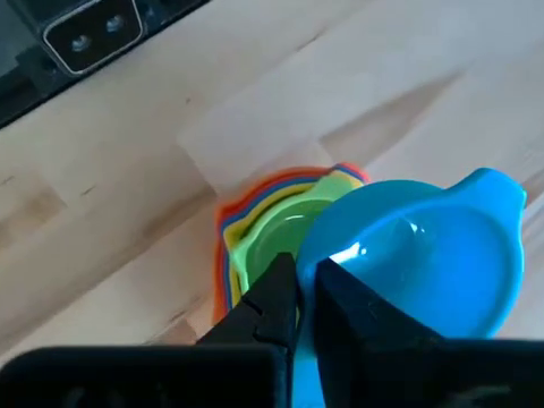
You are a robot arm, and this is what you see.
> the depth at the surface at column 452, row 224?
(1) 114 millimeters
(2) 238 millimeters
(1) 114 millimeters
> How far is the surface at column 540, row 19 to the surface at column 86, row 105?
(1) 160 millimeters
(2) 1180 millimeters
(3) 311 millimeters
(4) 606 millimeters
(3) 311 millimeters
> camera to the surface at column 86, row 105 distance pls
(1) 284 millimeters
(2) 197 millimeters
(2) 197 millimeters
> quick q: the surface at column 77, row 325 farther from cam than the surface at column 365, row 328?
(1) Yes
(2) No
(1) Yes
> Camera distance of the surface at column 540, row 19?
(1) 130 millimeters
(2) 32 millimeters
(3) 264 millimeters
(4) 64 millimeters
(3) 264 millimeters
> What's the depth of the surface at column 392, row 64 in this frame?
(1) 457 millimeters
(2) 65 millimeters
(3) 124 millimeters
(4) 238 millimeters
(4) 238 millimeters
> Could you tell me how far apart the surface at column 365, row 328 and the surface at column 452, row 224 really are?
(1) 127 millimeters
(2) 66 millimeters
(2) 66 millimeters
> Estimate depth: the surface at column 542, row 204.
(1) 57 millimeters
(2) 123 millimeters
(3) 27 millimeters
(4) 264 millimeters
(4) 264 millimeters
